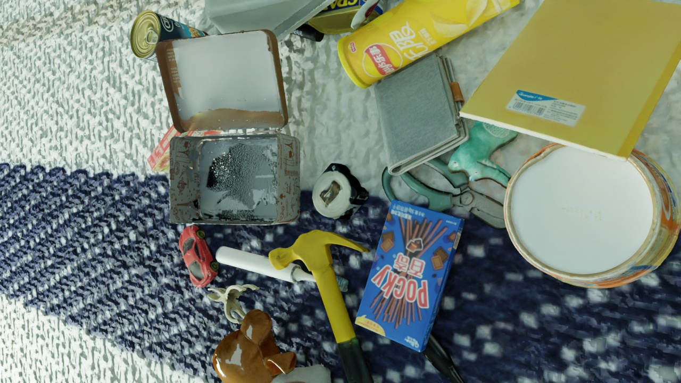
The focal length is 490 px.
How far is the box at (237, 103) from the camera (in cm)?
68.4
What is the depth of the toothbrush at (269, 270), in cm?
69.9
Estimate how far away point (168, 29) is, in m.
0.769
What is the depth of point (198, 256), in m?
0.786
